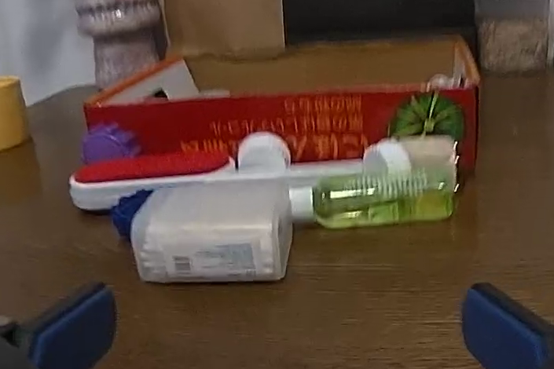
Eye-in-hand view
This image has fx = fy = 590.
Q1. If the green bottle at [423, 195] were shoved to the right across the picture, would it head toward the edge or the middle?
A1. The edge

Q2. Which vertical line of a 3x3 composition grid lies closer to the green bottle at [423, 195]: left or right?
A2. Right

